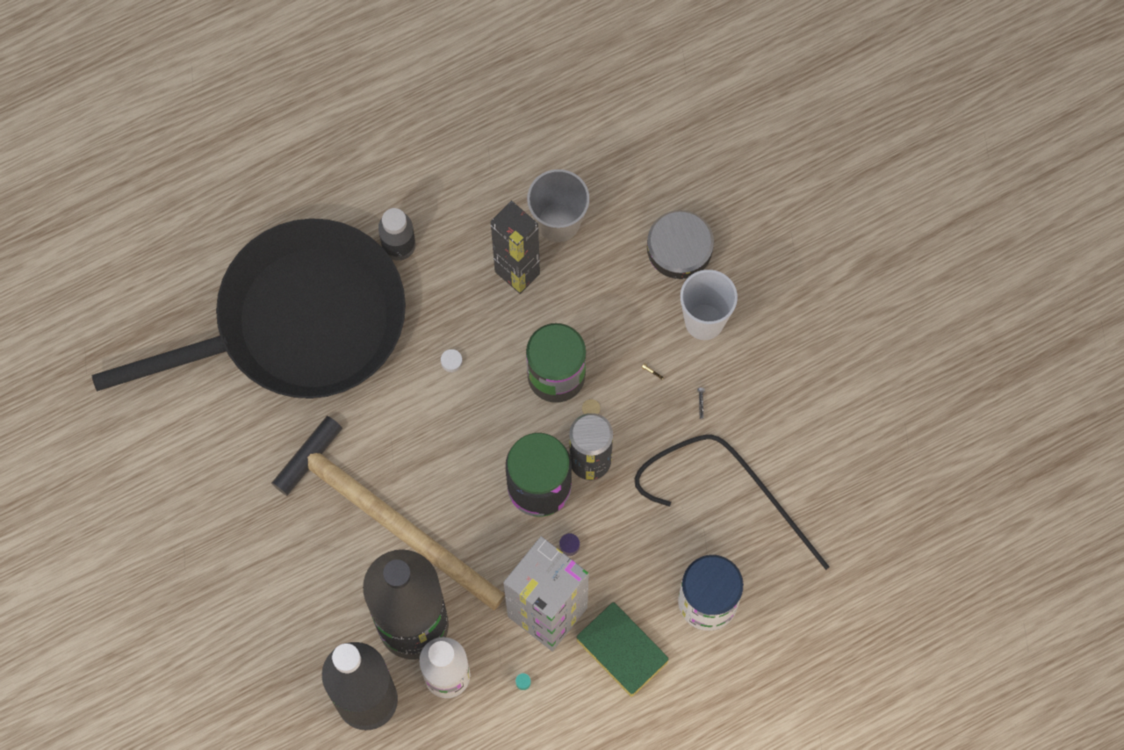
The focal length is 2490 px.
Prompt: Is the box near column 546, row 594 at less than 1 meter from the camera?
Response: nope

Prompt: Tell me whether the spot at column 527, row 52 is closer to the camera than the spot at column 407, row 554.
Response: nope

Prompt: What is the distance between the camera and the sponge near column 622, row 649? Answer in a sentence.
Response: The camera sees the sponge near column 622, row 649 at a depth of 3.05 meters.

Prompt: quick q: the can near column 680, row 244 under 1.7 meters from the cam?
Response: nope

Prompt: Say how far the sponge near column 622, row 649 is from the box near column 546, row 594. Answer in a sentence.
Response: The segment joining the sponge near column 622, row 649 and the box near column 546, row 594 has a length of 0.21 meters.

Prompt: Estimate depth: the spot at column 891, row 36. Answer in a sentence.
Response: By my estimate, the spot at column 891, row 36 is 3.30 meters from the camera.

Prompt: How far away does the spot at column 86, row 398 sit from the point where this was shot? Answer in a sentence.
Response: The spot at column 86, row 398 sits 3.16 meters from the camera.

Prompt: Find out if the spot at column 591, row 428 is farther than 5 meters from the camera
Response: nope

